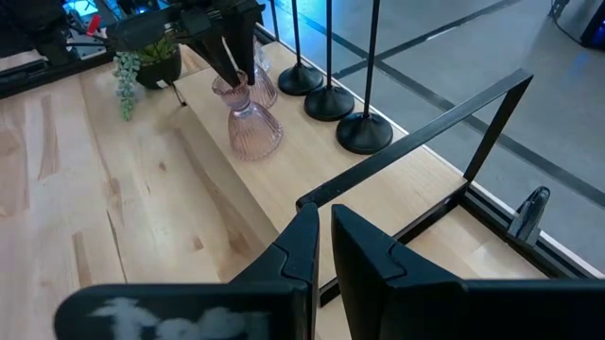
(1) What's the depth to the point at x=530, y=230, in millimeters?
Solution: 302
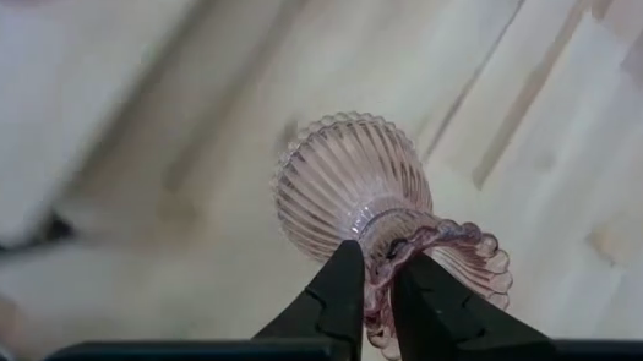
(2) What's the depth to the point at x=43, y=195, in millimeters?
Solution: 188
